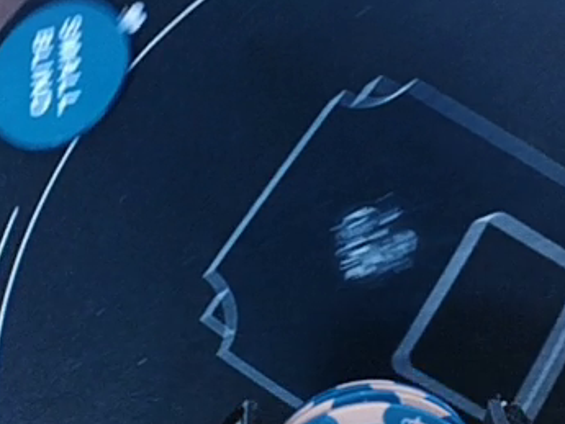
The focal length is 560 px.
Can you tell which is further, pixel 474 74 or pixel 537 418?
pixel 474 74

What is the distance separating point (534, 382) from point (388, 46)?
0.326 feet

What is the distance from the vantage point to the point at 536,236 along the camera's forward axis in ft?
0.43

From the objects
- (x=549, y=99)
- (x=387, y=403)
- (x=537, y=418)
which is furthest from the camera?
(x=549, y=99)

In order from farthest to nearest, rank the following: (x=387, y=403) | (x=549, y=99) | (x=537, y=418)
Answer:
(x=549, y=99) → (x=537, y=418) → (x=387, y=403)

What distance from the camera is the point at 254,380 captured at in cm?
13.1

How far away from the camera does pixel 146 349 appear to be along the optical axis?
0.445 feet

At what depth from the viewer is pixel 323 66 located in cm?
15.0

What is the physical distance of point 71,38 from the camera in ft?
0.52

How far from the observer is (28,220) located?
0.15 m

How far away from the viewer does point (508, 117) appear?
142 millimetres

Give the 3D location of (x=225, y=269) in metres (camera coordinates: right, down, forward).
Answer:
(-0.014, 0.014, 0.139)

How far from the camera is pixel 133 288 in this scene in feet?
0.46

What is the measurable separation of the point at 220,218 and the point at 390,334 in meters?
0.05

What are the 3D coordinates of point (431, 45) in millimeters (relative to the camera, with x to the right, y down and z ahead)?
(42, -47, 149)

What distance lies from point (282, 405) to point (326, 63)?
0.09 meters

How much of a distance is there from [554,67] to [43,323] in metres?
0.16

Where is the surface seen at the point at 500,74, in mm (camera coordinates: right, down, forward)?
(61, -38, 145)

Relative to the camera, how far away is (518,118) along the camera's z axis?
0.14m

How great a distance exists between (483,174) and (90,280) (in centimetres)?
10.7

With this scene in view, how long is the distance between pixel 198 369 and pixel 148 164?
2.17 inches

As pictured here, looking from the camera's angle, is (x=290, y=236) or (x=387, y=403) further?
(x=290, y=236)

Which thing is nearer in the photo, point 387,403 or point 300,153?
point 387,403
